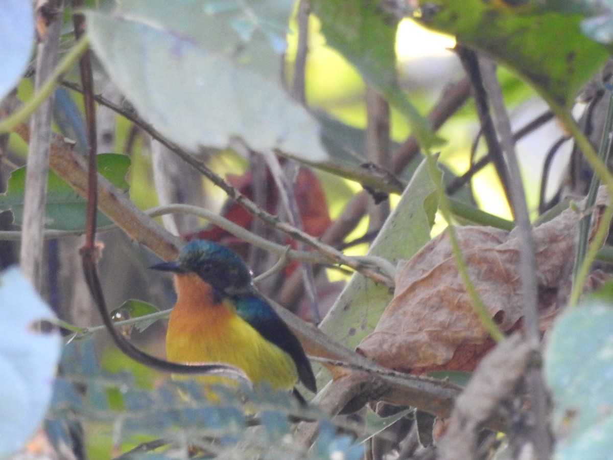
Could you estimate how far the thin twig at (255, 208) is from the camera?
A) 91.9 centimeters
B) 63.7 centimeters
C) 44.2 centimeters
C) 44.2 centimeters
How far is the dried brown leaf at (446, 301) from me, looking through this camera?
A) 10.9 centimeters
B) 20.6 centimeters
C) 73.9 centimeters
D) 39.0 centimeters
D) 39.0 centimeters
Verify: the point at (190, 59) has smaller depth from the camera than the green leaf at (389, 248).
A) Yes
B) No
A) Yes
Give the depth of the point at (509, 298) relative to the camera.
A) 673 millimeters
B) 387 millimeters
B) 387 millimeters
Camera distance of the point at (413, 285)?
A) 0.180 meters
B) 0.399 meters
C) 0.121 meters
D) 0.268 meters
B) 0.399 meters
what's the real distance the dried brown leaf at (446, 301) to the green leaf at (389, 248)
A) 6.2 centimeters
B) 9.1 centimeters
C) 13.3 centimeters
B) 9.1 centimeters
